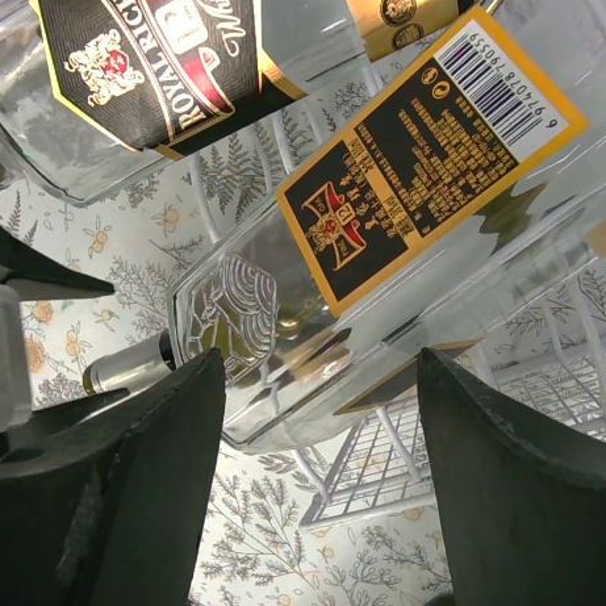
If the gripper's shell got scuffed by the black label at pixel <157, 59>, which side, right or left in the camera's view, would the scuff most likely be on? left
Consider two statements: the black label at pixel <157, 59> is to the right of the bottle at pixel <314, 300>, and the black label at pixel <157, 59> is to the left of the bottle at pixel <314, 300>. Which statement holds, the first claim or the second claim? the second claim
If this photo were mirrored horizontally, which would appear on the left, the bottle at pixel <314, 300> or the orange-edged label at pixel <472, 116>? the orange-edged label
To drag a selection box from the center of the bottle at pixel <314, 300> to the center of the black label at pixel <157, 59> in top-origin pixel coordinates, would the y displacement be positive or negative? negative
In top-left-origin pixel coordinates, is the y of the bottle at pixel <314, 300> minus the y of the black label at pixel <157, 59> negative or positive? positive
